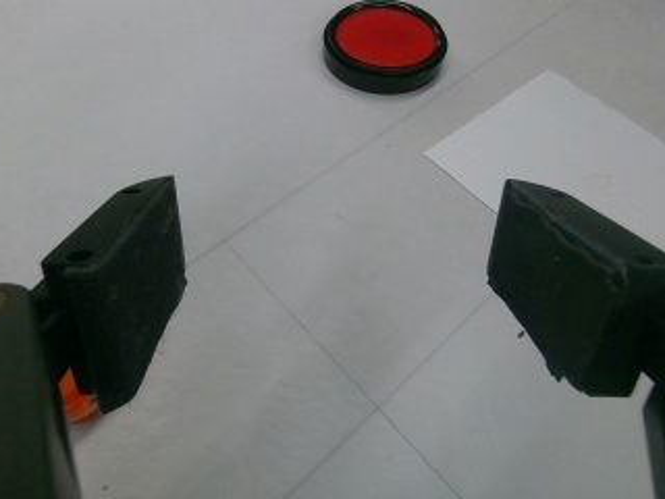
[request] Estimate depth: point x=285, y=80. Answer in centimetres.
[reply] Approximately 24.6cm.
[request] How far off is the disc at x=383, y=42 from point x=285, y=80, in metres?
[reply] roughly 0.057m
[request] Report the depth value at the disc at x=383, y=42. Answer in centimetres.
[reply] The camera is 24.8cm from the disc at x=383, y=42.
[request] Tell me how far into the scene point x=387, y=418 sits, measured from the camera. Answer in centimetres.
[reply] That's 15.7cm.
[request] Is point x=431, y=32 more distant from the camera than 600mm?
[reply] no
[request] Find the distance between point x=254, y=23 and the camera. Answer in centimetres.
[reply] It's 27.1cm away.
